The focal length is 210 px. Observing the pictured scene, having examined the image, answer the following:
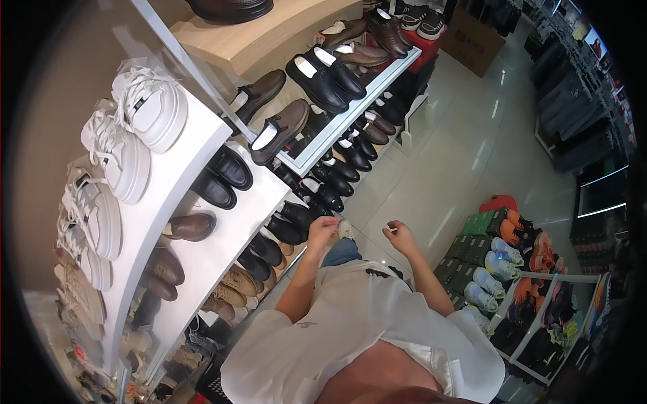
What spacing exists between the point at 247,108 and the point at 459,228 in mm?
1546

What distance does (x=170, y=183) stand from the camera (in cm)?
24.0

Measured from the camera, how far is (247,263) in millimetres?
897

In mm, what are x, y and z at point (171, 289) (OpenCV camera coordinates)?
(-582, 340, 569)

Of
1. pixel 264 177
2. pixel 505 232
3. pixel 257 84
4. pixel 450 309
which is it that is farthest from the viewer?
pixel 505 232

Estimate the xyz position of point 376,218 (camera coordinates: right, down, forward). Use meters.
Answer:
(0.366, 0.134, 1.483)

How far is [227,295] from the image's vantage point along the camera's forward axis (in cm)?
86.4

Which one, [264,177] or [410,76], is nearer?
[264,177]

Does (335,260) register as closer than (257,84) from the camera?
No

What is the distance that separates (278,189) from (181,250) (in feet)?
1.504

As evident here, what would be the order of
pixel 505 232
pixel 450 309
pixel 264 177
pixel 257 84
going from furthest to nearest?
1. pixel 505 232
2. pixel 264 177
3. pixel 257 84
4. pixel 450 309

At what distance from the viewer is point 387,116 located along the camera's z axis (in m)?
1.198

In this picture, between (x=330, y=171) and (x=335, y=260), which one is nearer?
(x=335, y=260)

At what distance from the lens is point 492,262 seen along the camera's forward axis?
2.726ft

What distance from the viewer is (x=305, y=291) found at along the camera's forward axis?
45.7 cm

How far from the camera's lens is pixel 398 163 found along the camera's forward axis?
5.031 feet

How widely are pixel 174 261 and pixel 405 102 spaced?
152.7 cm

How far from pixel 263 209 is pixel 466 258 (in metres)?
1.207

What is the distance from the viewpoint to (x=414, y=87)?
99.3cm

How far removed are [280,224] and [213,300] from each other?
1.815ft

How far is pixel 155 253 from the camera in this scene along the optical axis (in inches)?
22.15

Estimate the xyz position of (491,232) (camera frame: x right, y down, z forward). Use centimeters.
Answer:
(99.7, 19.7, 94.5)

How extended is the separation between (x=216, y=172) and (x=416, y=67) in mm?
1037
